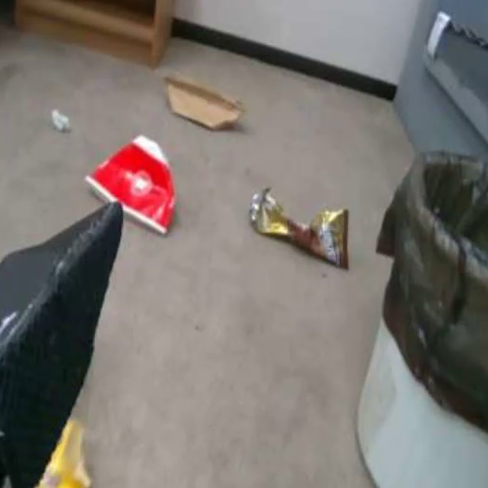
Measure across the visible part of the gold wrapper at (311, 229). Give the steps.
Real size ≈ 17.6 cm
Edges: (250, 213), (346, 239)
Size in the image = √((346 − 250)² + (239 − 213)²) = 99 px
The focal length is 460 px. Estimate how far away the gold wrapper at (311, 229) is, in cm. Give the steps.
Depth = focal length × real size ÷ size in the image = 460 × 17.6 ÷ 99 = 81.8 cm
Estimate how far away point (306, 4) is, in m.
1.540
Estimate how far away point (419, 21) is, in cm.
147.3
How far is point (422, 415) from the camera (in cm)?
44.7
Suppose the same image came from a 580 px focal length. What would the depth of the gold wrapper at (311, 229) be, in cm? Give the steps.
Depth = focal length × real size ÷ size in the image = 580 × 17.6 ÷ 99 = 103.1 cm
